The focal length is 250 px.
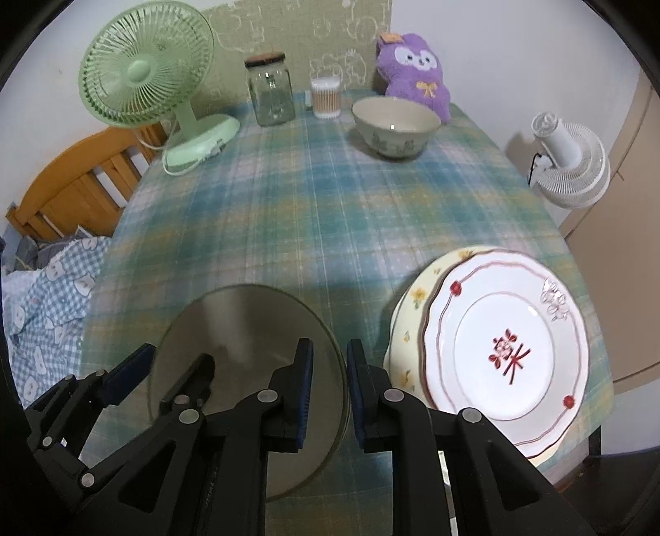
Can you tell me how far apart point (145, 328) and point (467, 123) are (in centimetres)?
67.0

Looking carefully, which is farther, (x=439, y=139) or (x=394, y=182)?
(x=439, y=139)

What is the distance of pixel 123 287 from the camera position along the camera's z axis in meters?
0.255

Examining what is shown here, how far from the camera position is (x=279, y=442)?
0.062m

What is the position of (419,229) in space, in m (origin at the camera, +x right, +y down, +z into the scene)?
(0.103, -0.059, 0.270)

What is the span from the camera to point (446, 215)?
28.0 cm

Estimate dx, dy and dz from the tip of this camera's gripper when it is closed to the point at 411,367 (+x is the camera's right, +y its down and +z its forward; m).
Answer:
(0.056, 0.022, 0.032)

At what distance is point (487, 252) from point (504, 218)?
145mm

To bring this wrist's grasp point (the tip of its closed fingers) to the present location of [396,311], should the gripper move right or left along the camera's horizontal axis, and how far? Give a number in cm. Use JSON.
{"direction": "right", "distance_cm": 5.1}

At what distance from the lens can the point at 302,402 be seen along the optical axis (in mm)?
73

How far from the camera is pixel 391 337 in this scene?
176 mm

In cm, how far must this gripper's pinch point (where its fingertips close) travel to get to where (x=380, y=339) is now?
9.7

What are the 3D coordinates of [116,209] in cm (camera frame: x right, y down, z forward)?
(-71.2, -24.6, 61.0)

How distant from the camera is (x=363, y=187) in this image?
1.007 ft

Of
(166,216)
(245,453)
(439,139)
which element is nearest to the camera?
(245,453)

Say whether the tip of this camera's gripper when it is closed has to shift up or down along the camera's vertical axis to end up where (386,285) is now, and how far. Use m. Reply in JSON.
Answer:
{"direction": "up", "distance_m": 0.034}

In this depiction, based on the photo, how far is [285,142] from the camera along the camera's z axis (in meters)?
0.372

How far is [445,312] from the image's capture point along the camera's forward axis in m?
0.173

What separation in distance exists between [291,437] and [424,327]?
0.135 metres

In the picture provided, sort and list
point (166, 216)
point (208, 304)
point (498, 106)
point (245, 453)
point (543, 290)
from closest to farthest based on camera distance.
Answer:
point (245, 453) → point (208, 304) → point (543, 290) → point (166, 216) → point (498, 106)

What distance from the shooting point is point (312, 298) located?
0.778 ft

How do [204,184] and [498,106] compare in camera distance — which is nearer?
[204,184]

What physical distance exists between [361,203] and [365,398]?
25.6 cm

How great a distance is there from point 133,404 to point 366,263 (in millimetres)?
294

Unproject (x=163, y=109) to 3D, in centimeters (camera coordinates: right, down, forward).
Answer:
(-25.1, -26.4, 25.7)

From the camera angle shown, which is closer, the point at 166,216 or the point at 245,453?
the point at 245,453

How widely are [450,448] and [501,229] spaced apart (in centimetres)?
30.3
